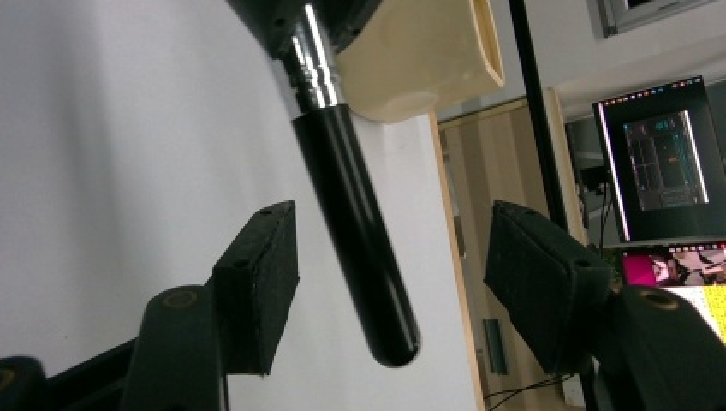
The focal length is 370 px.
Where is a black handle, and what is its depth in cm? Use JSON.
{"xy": [324, 125], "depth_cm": 9.9}
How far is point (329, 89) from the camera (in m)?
0.100
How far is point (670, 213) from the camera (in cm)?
146.8
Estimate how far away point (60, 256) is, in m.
0.122
